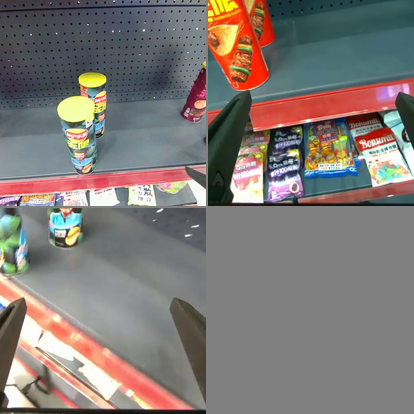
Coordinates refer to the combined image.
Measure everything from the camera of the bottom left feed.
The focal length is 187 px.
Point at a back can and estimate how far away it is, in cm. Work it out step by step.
Location: (66, 224)
Opposite edges: (48, 228), (81, 227)
Size in the image = √((81 − 48)² + (228 − 227)²) = 33 px
Physical size ≈ 5.9 cm
Depth = focal length × physical size ÷ size in the image = 187 × 5.9 ÷ 33 = 33.4 cm
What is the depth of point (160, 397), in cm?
25.3
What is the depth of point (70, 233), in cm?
33.8
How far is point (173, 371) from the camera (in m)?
0.257
